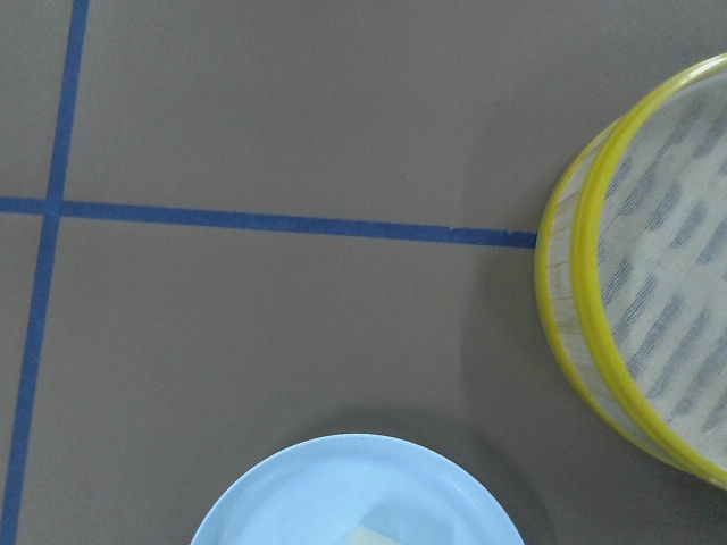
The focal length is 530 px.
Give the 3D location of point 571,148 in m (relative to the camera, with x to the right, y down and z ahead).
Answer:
(0.121, -0.073, 0.306)

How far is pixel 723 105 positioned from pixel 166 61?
31.3cm

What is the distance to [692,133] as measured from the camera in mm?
279

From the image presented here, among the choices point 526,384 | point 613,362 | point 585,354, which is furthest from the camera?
point 526,384

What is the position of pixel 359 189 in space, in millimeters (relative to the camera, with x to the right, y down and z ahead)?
(-2, -50, 306)

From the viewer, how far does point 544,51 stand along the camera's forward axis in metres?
0.312

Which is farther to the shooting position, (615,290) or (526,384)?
(526,384)

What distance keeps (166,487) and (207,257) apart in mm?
130

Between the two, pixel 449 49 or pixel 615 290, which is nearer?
pixel 615 290

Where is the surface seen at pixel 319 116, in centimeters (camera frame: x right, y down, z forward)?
(-2.6, -9.3, 31.1)

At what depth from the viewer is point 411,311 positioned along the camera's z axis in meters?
0.299

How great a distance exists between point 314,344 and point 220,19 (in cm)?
20.3

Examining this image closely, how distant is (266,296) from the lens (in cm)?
30.2

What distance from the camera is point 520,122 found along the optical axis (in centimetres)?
30.8

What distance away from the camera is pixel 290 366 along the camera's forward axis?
0.976ft

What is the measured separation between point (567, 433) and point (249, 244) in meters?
0.207

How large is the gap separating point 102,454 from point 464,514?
0.202m

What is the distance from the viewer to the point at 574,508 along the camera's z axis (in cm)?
28.6

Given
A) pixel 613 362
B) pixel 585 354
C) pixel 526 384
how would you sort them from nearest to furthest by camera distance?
pixel 613 362 < pixel 585 354 < pixel 526 384

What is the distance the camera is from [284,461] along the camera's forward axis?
0.907 ft

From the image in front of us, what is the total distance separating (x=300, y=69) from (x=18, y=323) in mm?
220

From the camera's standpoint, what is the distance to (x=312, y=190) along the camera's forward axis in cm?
30.7

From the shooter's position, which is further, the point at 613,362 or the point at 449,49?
the point at 449,49
